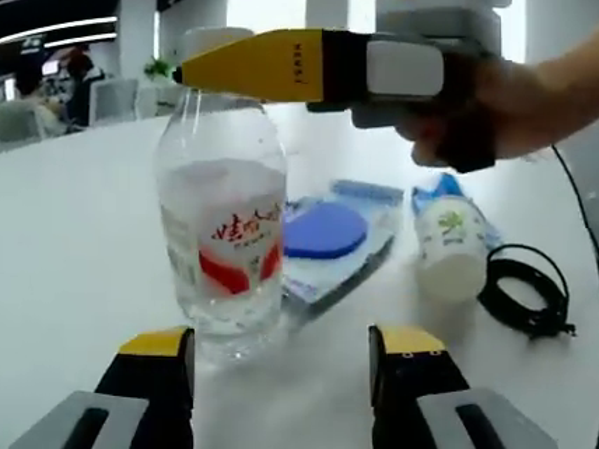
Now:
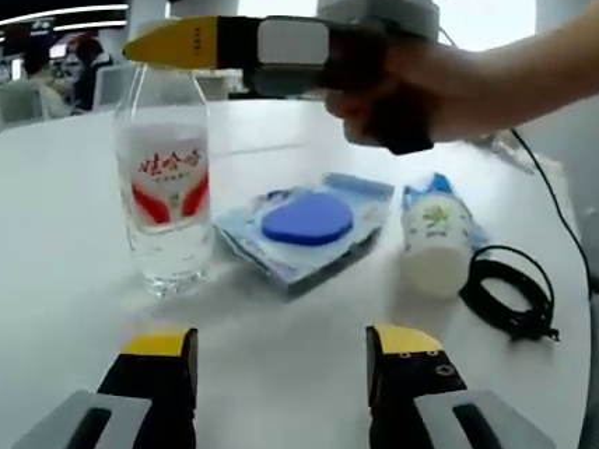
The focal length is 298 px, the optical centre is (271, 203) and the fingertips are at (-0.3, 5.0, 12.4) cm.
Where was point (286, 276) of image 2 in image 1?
[307, 295]
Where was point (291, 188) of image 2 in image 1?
[300, 199]
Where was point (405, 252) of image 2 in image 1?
[421, 260]
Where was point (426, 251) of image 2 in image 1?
[443, 259]
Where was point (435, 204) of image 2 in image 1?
[450, 209]
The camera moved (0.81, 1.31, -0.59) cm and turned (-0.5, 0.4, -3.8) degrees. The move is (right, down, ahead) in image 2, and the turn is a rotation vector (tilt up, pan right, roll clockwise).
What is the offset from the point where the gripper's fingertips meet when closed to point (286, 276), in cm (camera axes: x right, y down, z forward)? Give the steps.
In image 1: (307, 295)
Lens distortion: too large to triangulate
Depth ≈ 20.7 cm
Right of the camera = (x - centre x) × depth / focal length = (286 - 271) × 20.7 / 298 = 1.0 cm
Down from the camera = (y - centre y) × depth / focal length = (276 - 203) × 20.7 / 298 = 5.1 cm
From the fingertips = (right, down, depth) - fingertips = (1.0, 5.1, 20.7) - (-0.3, 5.0, 12.4) = (1.3, 0.1, 8.3) cm
Would closing now pinch that exact spot? no
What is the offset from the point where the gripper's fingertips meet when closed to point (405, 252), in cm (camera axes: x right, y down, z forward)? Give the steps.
In image 1: (421, 260)
Lens distortion: too large to triangulate
Depth ≈ 22.2 cm
Right of the camera ≈ 10.8 cm
Down from the camera ≈ 3.9 cm
From the fingertips = (right, down, depth) - fingertips = (10.8, 3.9, 22.2) - (-0.3, 5.0, 12.4) = (11.1, -1.1, 9.8) cm
Would closing now pinch that exact spot? no
